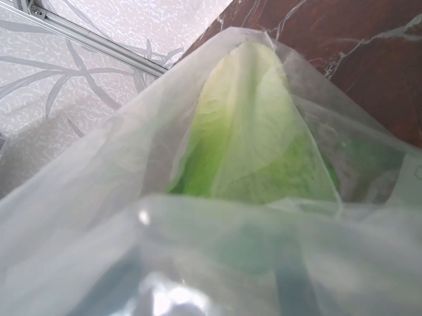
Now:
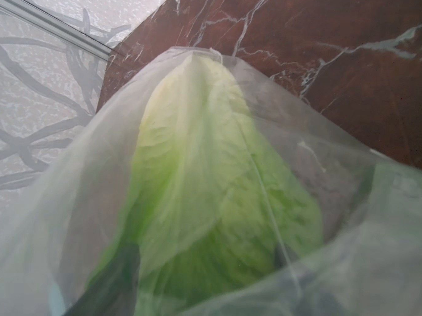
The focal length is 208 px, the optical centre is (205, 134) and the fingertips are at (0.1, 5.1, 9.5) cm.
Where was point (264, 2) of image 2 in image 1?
[294, 12]
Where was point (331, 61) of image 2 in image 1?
[350, 53]
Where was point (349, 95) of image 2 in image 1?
[366, 79]
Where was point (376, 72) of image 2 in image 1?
[388, 56]
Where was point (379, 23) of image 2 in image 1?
[390, 15]
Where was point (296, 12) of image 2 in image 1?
[320, 16]
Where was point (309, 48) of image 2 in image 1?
[331, 45]
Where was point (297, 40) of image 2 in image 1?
[321, 39]
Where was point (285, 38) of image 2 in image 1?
[311, 39]
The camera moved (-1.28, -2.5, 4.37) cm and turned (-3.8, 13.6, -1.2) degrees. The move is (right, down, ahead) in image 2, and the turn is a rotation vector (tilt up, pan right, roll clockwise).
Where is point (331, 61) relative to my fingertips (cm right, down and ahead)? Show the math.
Same point in image 1: (350, 53)
Lens distortion: small
With the camera's turn undone = (350, 53) rotated by (3.8, -13.6, 1.2) degrees = (290, 50)
Disparity in x = 290 - 331 = -41 px
Pixels from centre = 290 - 205 = 85 px
Depth = (focal length * move right - pixels from centre * move ahead) / disparity = (208 * (-1.28) - 85 * 4.37) / (-41) = (-266.24 - 371.45) / (-41) = -637.69 / (-41) = 15.6 cm
Right of the camera ≈ 9.5 cm
Down from the camera ≈ -5.1 cm
Offset = (right, down, depth) - fingertips = (9.5, -5.1, 15.6) - (0.1, 5.1, 9.5) = (9.4, -10.2, 6.1) cm
Between the fingers? no
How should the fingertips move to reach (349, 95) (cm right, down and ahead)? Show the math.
Same point in image 1: (366, 79)
Lens distortion: small
With the camera's turn undone = (366, 79) rotated by (3.8, -13.6, 1.2) degrees = (301, 75)
Disparity in x = 301 - 349 = -48 px
Pixels from centre = 301 - 205 = 96 px
Depth = (focal length * move right - pixels from centre * move ahead) / disparity = (208 * (-1.28) - 96 * 4.37) / (-48) = (-266.24 - 419.52) / (-48) = -685.76 / (-48) = 14.3 cm
Right of the camera ≈ 10.0 cm
Down from the camera ≈ -2.5 cm
Offset = (right, down, depth) - fingertips = (10.0, -2.5, 14.3) - (0.1, 5.1, 9.5) = (9.9, -7.6, 4.8) cm
Between the fingers? no
